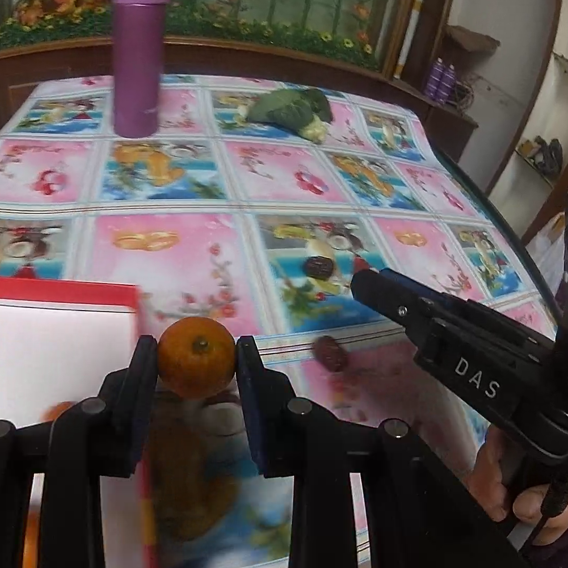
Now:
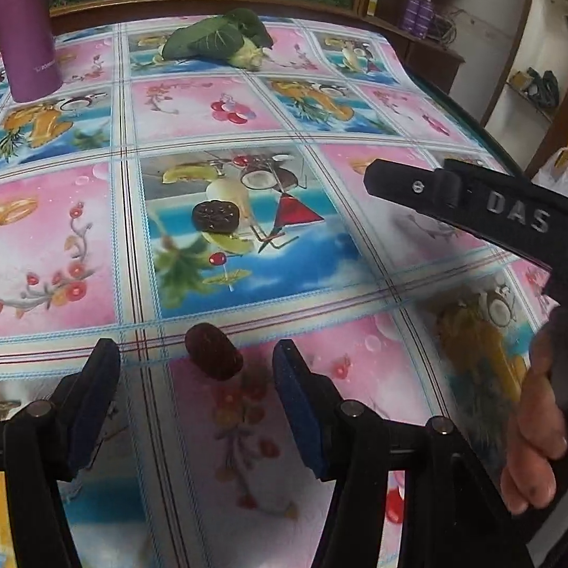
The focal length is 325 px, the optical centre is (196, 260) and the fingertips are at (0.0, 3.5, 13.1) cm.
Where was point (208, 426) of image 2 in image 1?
[328, 401]
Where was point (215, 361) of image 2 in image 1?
[333, 361]
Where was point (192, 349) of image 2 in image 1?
[320, 353]
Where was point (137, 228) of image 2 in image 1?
[264, 269]
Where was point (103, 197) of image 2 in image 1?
[233, 242]
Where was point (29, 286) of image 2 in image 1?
[188, 304]
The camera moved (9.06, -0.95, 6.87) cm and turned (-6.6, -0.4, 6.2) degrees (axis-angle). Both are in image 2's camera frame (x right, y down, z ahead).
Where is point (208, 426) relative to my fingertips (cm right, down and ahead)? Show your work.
Match in image 1: (328, 401)
Lens distortion: too large to triangulate
Estimated depth ≈ 12.6 cm
Right of the camera ≈ 0.5 cm
Down from the camera ≈ 7.1 cm
From the fingertips = (right, down, depth) - fingertips = (0.5, 7.1, 12.6) - (0.0, 3.5, 13.1) = (0.5, 3.6, -0.5) cm
Between the fingers? no
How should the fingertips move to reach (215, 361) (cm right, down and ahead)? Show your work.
Match in image 1: (333, 361)
Lens distortion: too large to triangulate
Estimated depth ≈ 13.2 cm
Right of the camera ≈ 0.8 cm
Down from the camera ≈ 4.3 cm
From the fingertips = (right, down, depth) - fingertips = (0.8, 4.3, 13.2) - (0.0, 3.5, 13.1) = (0.8, 0.8, 0.1) cm
Between the fingers? yes
